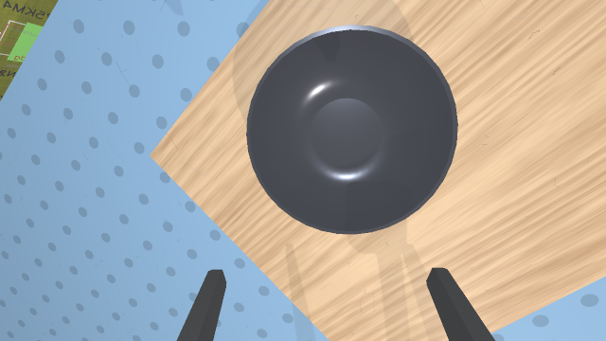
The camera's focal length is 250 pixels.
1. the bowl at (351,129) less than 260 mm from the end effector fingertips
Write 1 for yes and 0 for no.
1
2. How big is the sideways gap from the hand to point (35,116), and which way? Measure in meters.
left by 0.328 m
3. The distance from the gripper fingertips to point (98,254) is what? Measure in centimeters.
approx. 35.5 cm
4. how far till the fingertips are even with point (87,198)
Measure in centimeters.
approx. 16.8 cm
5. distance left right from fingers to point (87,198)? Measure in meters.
left by 0.278 m
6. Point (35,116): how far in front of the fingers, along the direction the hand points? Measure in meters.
approx. 0.213 m
